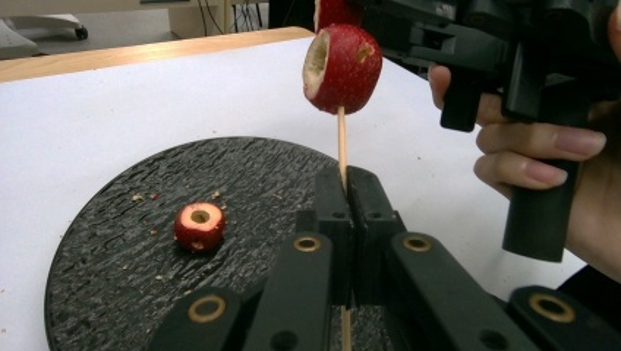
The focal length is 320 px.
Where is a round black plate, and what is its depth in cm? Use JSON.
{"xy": [110, 278], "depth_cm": 17.0}
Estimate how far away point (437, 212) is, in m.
0.279
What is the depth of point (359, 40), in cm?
8.7
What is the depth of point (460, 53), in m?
0.156
